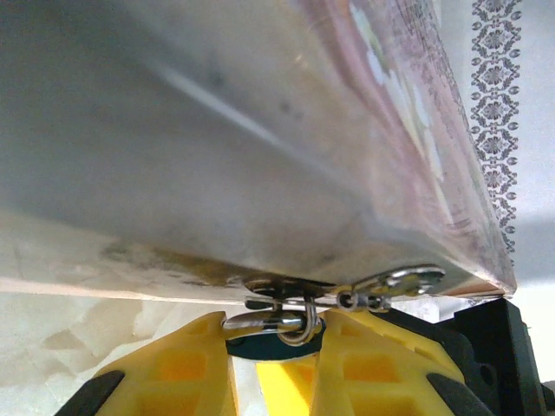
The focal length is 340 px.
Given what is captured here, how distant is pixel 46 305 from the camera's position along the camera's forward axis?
12.5cm

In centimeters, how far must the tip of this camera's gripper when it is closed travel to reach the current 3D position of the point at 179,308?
9.3

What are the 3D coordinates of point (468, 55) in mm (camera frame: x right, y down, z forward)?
(352, -277, 604)

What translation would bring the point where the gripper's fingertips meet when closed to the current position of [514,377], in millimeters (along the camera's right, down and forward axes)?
(84, 24, 24)

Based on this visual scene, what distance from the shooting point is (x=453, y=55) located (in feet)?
2.027

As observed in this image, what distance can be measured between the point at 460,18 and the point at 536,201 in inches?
13.71

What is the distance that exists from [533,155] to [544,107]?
0.078 m

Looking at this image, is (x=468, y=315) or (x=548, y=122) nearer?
(x=468, y=315)

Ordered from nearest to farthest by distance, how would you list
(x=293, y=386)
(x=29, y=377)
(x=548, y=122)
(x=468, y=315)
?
(x=293, y=386)
(x=29, y=377)
(x=468, y=315)
(x=548, y=122)

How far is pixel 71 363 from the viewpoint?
133 millimetres

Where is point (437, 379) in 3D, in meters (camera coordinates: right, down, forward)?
(0.030, 0.031, 0.061)

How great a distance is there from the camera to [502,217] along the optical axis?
59.7cm

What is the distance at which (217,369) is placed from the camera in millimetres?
65

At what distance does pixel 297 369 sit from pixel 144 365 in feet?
0.160

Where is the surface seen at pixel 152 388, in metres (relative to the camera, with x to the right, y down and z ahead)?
(-0.021, 0.031, 0.059)

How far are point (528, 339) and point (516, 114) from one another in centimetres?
57.9

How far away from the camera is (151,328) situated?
0.160 meters

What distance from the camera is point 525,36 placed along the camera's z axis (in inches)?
21.78

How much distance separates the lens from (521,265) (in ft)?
1.926

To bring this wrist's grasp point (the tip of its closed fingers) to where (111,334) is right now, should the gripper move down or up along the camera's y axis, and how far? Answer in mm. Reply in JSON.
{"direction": "down", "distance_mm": 19}

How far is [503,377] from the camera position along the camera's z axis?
0.120 metres

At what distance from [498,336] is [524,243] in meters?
0.572

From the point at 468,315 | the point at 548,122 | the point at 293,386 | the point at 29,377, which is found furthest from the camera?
the point at 548,122

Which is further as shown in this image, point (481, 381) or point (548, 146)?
point (548, 146)

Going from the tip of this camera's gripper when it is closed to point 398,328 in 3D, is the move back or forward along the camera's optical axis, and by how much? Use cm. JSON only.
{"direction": "forward", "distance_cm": 2.3}

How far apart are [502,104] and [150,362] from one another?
69.8cm

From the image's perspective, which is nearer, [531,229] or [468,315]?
[468,315]
